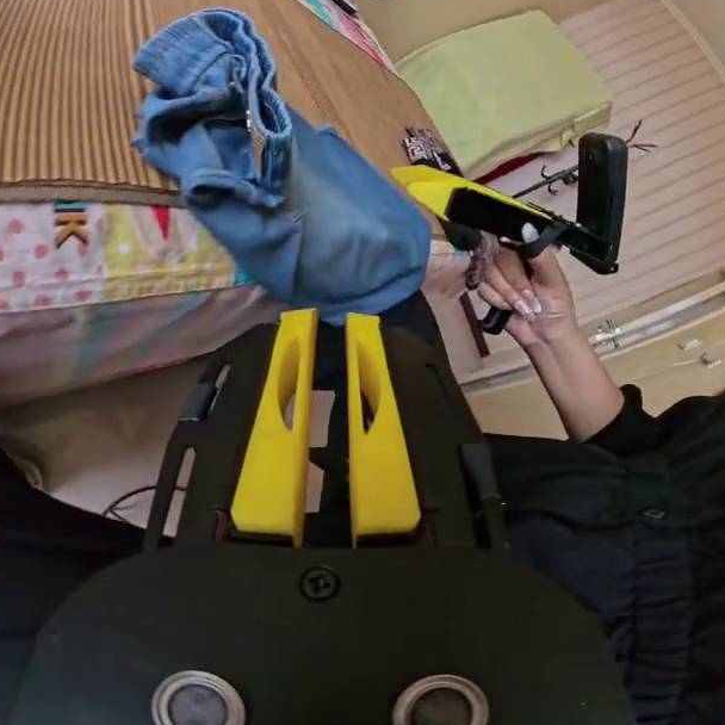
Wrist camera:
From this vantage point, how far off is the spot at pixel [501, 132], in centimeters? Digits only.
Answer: 159.5
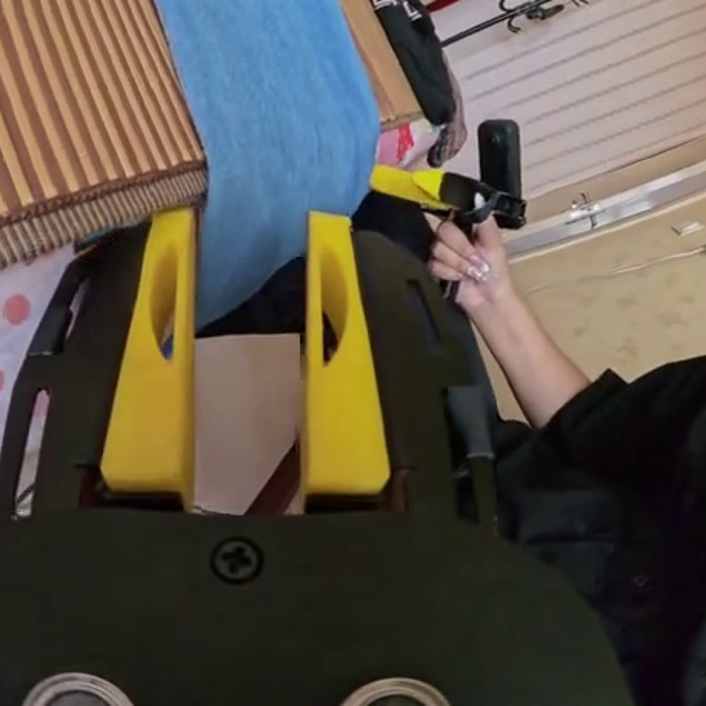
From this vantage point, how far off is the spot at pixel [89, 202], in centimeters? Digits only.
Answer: 13.4
